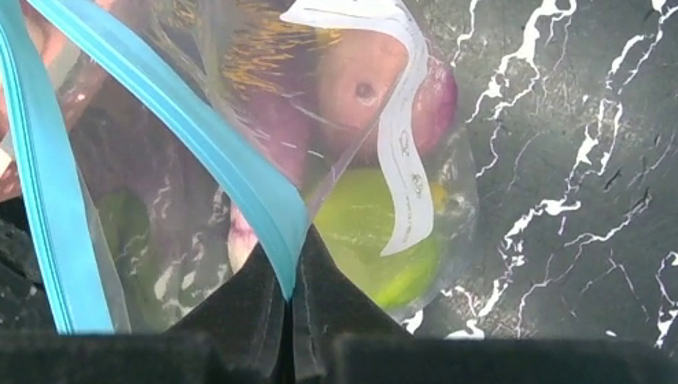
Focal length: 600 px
The camera is separated from the spot at (65, 257) by 0.10 m.
Seen from the camera, the spot at (621, 242) lies at a depth of 0.37 m.
The spot at (3, 221) has a depth from the camera of 0.42 m.
Relative to the camera, the spot at (552, 150) sits at a depth of 0.37 m.
The spot at (272, 280) sits 0.10 m from the camera.
Between the spot at (674, 36) and the spot at (564, 361), the one lying at greater depth is the spot at (674, 36).
